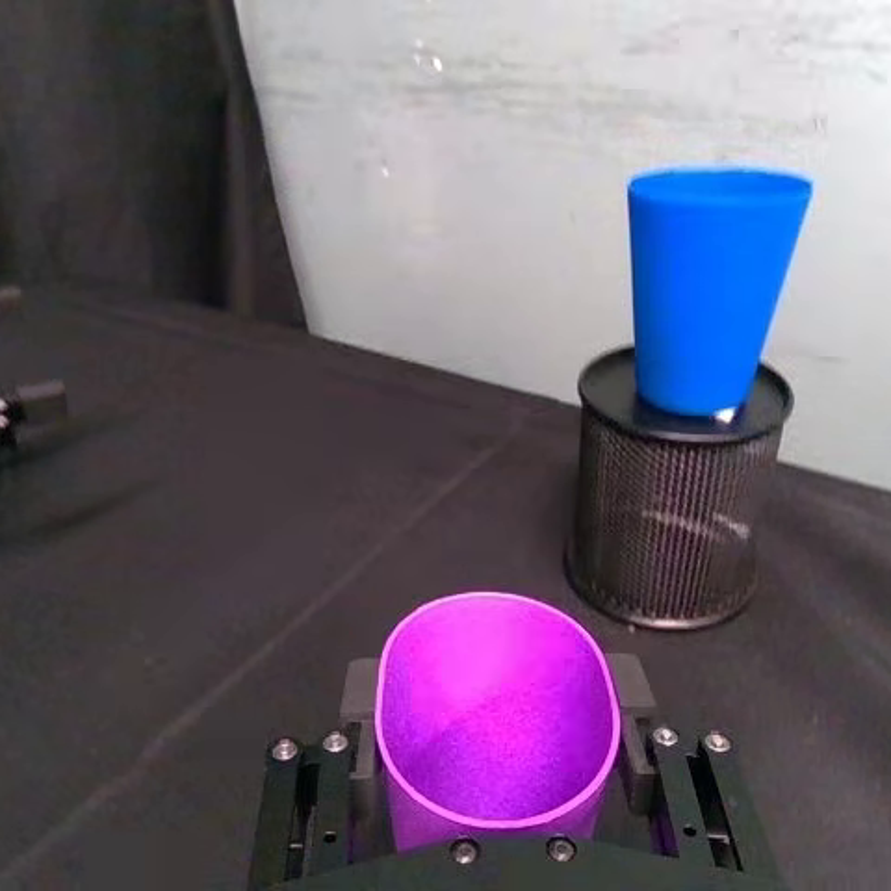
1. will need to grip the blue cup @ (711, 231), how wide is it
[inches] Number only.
1.9
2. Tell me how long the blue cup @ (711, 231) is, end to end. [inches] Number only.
3.7
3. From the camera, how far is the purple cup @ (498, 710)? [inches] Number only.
6.8
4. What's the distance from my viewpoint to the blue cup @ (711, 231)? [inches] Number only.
9.3
